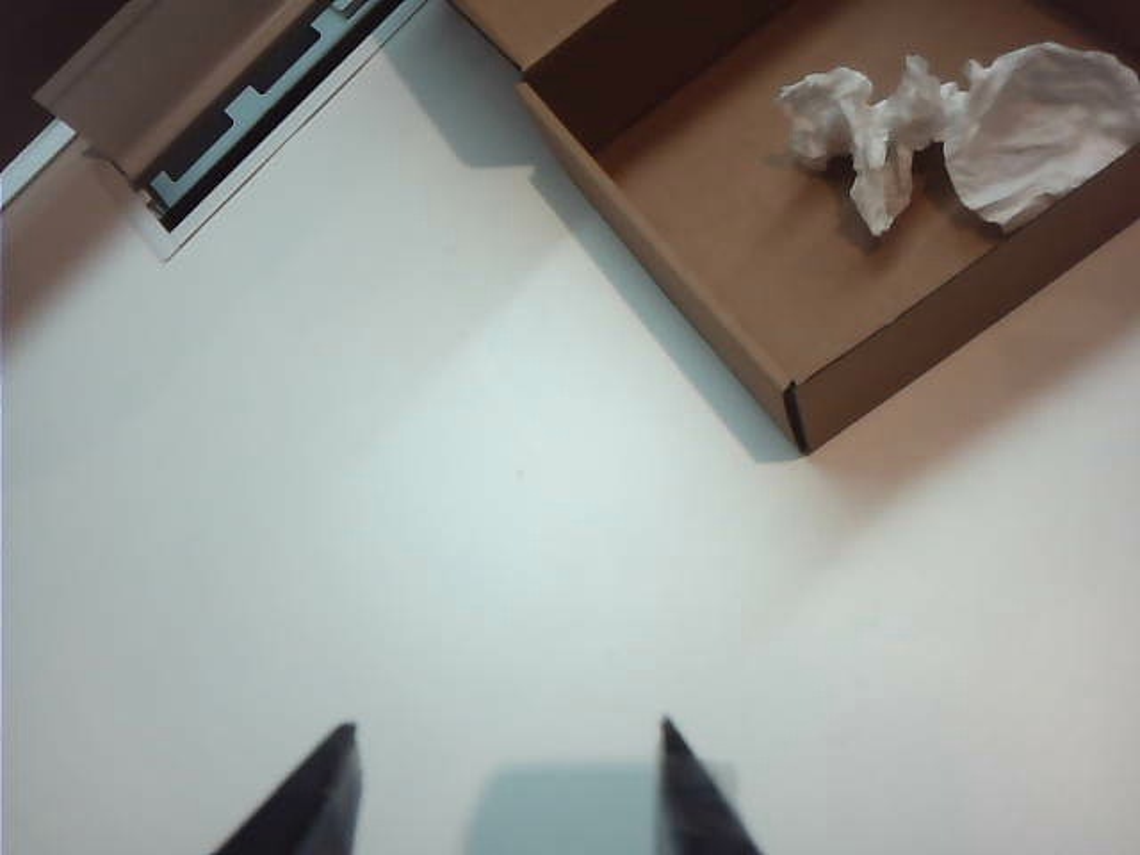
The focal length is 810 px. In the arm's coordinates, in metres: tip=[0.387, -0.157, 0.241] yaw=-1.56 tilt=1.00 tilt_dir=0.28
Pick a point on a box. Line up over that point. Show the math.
Box: pixel (651, 93)
Spot straight below the gripper: (786, 797)
Gap right in the image ≈ -0.032 m
Gap up in the image ≈ 0.294 m
Image right, in the arm's axes = (cos(yaw), sin(yaw)) = (cos(-1.56), sin(-1.56)) = (0.011, -1.000)
Image up, in the arm's axes = (-sin(yaw), cos(yaw)) = (1.000, 0.011)
Move = gap right × image right + gap up × image up = -0.032 × (0.011, -1.000) + 0.294 × (1.000, 0.011) = (0.294, 0.035) m
Target = tip + move = (0.387, -0.157) + (0.294, 0.035) = (0.681, -0.122) m
Length of the move = √(0.294² + 0.035²) = 0.296 m
Lined up before moving (within 0.02 m)? 0.296 ≥ 0.02, so no
